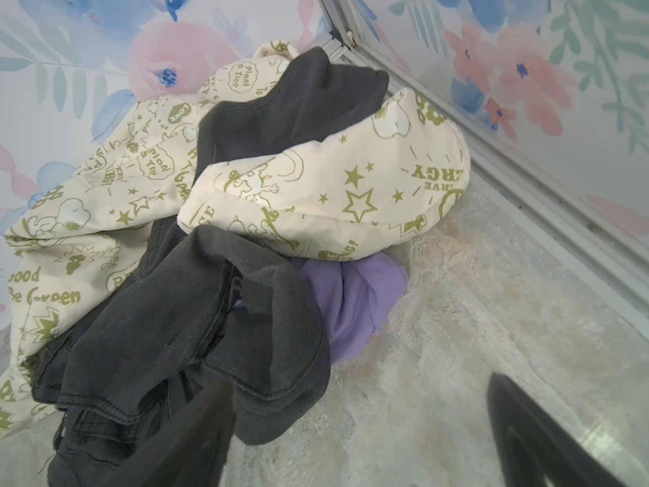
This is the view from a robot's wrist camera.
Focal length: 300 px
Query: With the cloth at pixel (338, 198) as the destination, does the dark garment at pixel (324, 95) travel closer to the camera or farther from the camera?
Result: closer
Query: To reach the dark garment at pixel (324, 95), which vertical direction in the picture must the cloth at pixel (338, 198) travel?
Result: up
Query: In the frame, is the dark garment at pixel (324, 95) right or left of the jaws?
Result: left
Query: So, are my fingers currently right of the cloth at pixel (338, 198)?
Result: Yep
